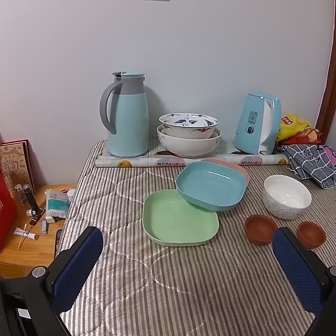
### nearer the camera? the white bowl at (286, 196) or the blue thermos jug at (127, 116)
Tell me briefly.
Looks like the white bowl.

### Let me know the depth of the green plate at (180, 217). Round it. Answer in a sentence.
It's about 16in away.

### What's the depth of the blue plate at (211, 186) in this frame? Round it. Tell me briefly.
Somewhere near 17in.

### Range to the blue kettle at (257, 127)? Round it. Answer in a sentence.
The camera is 23in from the blue kettle at (257, 127).

### Taking 9in as the threshold, is point (133, 95) beyond it from the camera?
yes

### Judging by depth only, is point (153, 42) nearer to the viewer than point (99, 288)?
no

